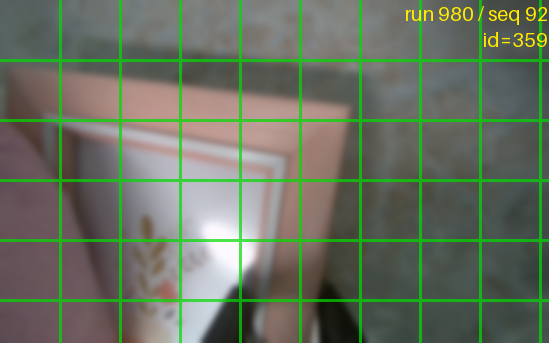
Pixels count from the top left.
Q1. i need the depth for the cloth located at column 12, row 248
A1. approximately 3.0 inches

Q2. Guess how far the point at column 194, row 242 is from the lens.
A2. approximately 3.8 inches

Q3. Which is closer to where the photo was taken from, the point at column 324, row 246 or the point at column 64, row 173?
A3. the point at column 324, row 246

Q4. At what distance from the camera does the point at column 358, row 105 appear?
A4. approximately 3.2 inches

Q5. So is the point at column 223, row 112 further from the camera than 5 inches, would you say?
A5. no

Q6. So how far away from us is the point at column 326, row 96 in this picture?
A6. approximately 3.3 inches

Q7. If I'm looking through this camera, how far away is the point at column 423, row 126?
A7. approximately 3.1 inches

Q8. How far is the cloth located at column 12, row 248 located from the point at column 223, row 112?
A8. approximately 3.2 inches

